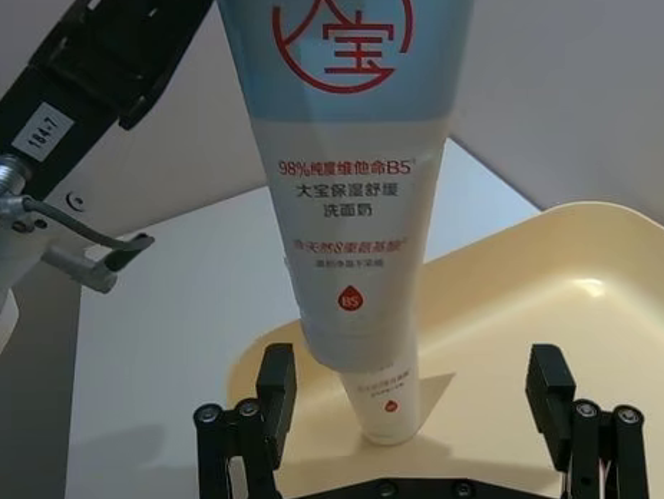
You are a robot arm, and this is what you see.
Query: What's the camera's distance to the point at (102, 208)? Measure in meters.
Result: 0.77
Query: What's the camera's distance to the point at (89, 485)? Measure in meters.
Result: 0.48
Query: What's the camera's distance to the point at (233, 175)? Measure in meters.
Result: 0.78
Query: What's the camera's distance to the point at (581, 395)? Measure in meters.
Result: 0.41
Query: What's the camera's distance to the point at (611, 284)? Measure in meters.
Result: 0.48
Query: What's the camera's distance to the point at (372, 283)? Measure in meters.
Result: 0.20
